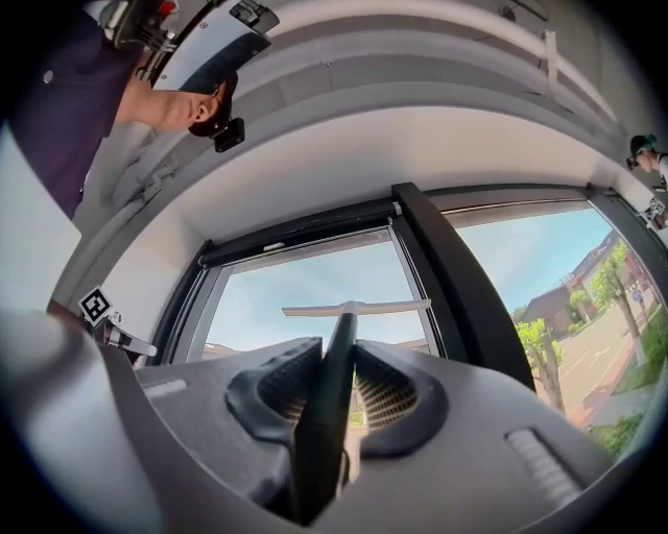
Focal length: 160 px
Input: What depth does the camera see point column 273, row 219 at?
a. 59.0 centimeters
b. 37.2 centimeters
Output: a.
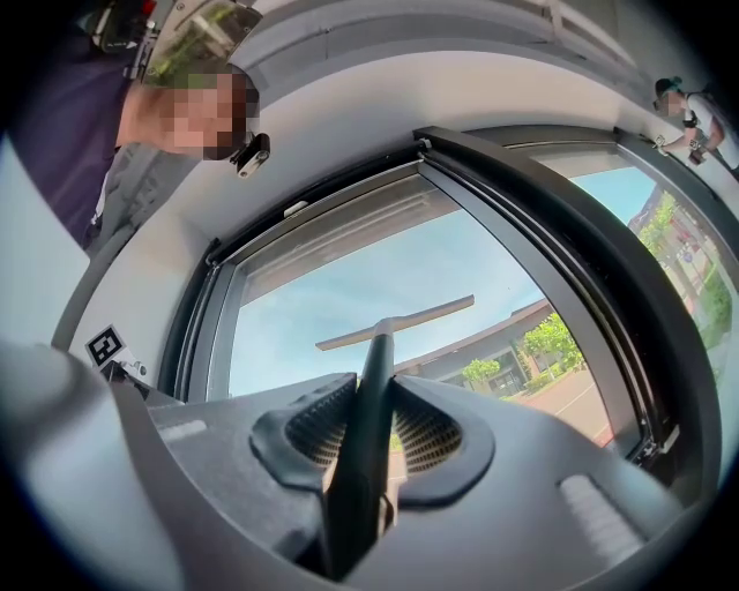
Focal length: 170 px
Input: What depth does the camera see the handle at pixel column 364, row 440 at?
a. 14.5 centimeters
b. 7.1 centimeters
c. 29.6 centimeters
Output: b.
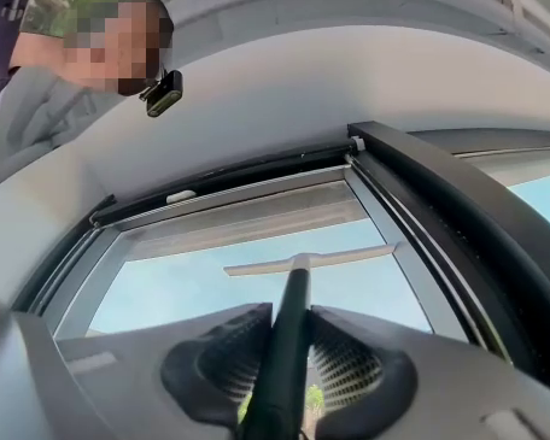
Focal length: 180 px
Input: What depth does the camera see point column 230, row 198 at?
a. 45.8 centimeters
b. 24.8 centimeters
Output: a.
